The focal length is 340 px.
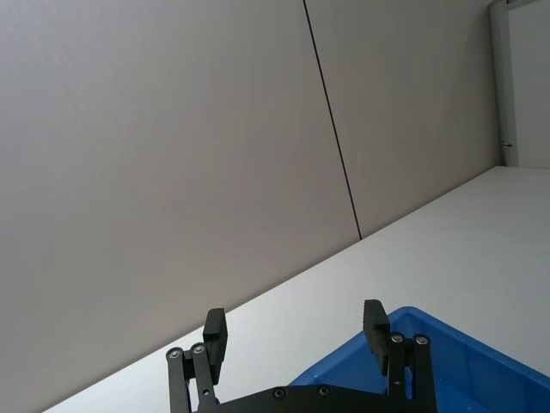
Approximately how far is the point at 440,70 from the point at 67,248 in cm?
72.0

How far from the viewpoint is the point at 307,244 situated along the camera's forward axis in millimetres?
610

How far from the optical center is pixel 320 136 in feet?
1.925

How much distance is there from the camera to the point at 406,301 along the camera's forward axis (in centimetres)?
45.9

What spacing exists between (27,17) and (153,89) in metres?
0.152

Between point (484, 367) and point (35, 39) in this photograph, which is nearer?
point (484, 367)

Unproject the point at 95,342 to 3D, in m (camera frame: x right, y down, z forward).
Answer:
(-0.251, 0.195, 0.466)

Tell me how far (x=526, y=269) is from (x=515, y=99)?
0.430 metres

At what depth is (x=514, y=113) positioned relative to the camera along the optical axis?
2.359ft

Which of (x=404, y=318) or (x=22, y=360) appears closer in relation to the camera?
(x=404, y=318)

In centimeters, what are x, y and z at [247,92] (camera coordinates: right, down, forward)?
(-4.4, -16.7, 51.9)

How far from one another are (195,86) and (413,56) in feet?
1.390

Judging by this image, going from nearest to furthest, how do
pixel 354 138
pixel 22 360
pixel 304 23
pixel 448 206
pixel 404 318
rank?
pixel 404 318 < pixel 22 360 < pixel 304 23 < pixel 354 138 < pixel 448 206

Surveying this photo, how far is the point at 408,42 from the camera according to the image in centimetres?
63.0

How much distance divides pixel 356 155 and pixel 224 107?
0.261 metres

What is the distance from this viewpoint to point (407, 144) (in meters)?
0.675

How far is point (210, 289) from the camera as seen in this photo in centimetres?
53.7

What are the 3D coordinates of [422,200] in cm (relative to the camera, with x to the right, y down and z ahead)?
(31.1, -0.3, 72.0)

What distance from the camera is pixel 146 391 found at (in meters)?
0.429

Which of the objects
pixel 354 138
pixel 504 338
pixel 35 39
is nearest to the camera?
pixel 504 338

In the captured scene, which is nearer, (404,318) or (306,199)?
(404,318)

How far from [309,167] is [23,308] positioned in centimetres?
45.3

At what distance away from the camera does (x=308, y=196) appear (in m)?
0.596
